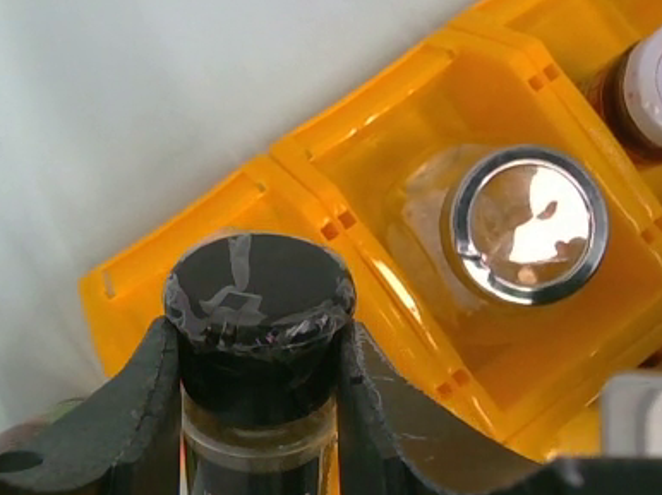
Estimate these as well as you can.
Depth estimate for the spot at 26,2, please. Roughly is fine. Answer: About 371 mm.
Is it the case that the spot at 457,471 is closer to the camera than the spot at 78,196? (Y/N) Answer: Y.
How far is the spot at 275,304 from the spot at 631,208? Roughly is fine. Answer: About 244 mm.
